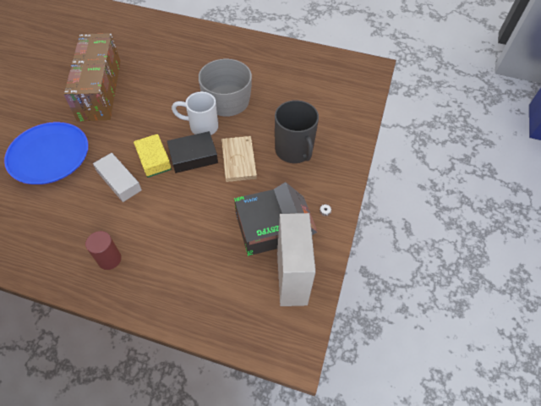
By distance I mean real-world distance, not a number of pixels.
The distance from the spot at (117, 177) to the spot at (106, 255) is 21.3cm.
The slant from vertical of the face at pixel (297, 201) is 33°.
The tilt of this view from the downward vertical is 33°.
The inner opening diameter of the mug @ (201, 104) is 6.5cm.
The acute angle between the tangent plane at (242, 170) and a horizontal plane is 1°.
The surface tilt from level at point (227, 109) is 82°.
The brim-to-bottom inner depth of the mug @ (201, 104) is 7.7cm.
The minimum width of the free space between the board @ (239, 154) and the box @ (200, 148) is 1.4cm.
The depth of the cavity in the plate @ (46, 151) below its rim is 1.5cm.
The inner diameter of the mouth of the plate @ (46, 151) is 18.2cm.
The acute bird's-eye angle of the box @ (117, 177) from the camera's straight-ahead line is 43°.
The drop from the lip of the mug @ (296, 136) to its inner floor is 11.2cm.
